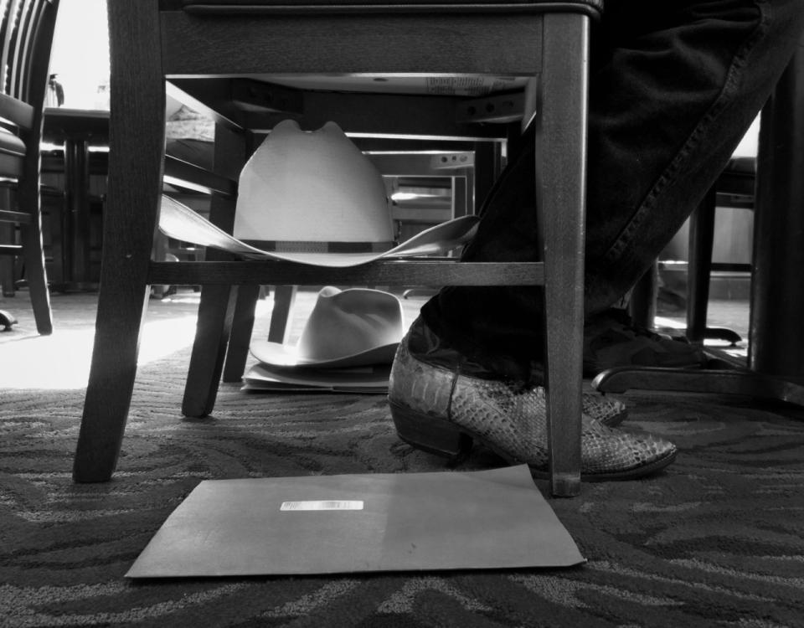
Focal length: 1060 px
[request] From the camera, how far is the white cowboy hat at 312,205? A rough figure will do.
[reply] Roughly 113cm from the viewpoint.
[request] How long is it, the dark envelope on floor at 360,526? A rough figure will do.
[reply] Around 34cm long.
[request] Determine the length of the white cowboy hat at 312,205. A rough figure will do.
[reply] It measures roughly 34cm.
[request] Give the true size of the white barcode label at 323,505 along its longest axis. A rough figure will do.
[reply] It measures roughly 7cm.
